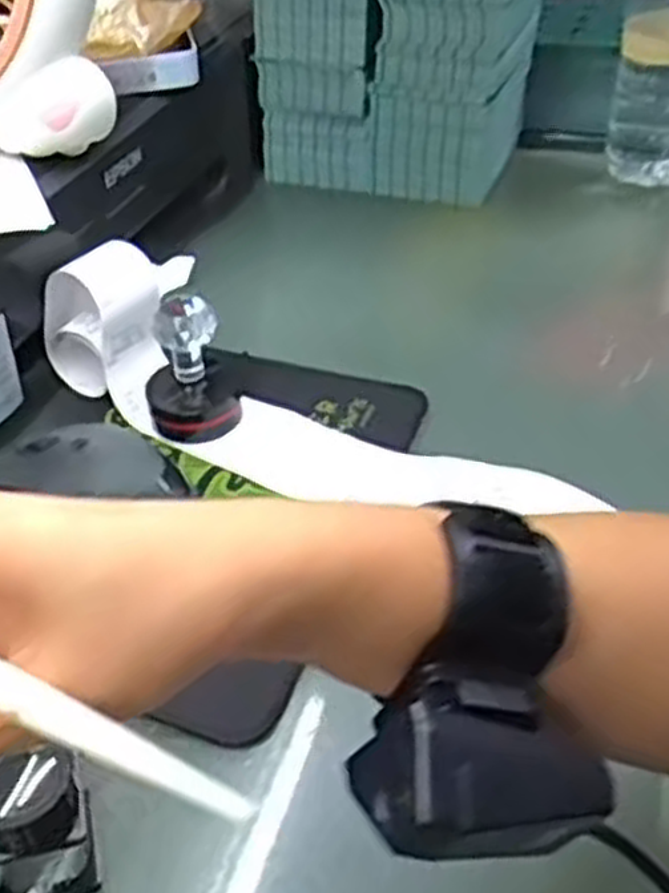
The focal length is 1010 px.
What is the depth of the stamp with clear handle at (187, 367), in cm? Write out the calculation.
Opposite edges: (165, 294), (204, 442)
Actual span ≈ 8.4 cm
Apparent span = sqrt((204 - 165)^2 + (442 - 294)^2) = 153 px
Distance from the camera = focal length * actual span / apparent span = 1010 * 8.4 / 153 = 55.5 cm
